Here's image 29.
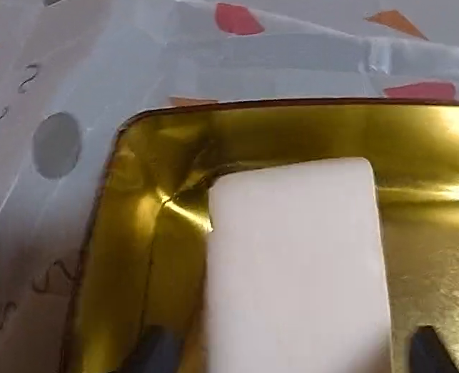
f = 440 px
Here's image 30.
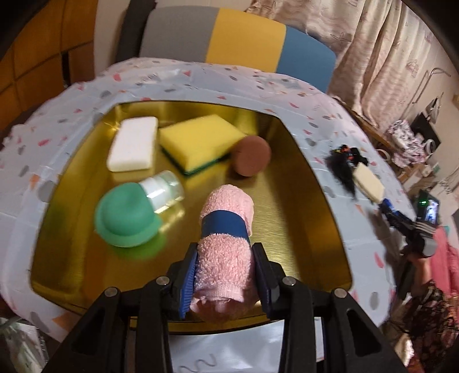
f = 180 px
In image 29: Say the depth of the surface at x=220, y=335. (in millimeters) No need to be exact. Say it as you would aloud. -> One hundred twenty-four millimetres.
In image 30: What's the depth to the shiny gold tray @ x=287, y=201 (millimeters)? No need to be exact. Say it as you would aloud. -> Two hundred twenty-seven millimetres.
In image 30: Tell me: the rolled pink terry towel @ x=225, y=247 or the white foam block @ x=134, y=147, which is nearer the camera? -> The rolled pink terry towel.
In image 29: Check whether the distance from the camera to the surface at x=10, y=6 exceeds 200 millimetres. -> Yes.
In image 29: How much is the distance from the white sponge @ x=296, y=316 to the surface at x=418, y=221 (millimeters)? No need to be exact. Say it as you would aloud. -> Seventy-four millimetres.
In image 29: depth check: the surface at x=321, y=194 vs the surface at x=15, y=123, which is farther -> The surface at x=15, y=123.
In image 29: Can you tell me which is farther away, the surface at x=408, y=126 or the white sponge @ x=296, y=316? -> The surface at x=408, y=126.
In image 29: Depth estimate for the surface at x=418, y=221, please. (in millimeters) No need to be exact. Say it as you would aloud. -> One hundred sixty-three millimetres.
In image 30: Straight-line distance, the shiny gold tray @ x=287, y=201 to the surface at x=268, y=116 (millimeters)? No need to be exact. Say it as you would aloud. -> One hundred forty-seven millimetres.
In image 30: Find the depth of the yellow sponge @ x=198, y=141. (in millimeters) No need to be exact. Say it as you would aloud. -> Two hundred three millimetres.
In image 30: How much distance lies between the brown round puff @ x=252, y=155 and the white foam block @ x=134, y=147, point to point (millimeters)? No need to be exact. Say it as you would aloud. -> One hundred fifty millimetres.
